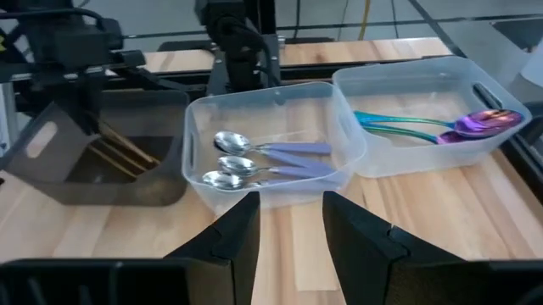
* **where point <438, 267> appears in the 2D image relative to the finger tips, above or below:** below
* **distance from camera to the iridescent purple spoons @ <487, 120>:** 0.326 m
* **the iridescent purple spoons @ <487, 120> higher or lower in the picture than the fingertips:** higher
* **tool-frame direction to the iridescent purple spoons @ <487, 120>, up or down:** down
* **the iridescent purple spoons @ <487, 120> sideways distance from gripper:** 0.250 m to the right
